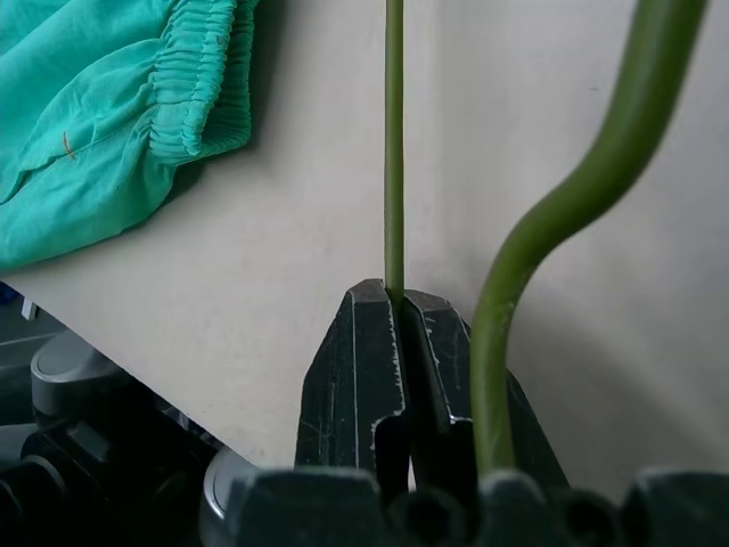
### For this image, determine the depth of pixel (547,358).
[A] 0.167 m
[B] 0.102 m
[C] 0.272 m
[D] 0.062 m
B

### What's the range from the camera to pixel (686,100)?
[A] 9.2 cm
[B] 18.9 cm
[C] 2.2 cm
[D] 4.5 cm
A

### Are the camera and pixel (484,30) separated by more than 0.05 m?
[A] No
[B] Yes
B

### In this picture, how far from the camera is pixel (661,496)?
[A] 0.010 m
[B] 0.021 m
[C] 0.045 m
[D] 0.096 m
C

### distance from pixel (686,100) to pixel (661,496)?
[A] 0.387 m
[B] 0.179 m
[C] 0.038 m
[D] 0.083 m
D

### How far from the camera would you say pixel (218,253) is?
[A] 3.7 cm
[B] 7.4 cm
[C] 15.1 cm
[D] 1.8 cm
C

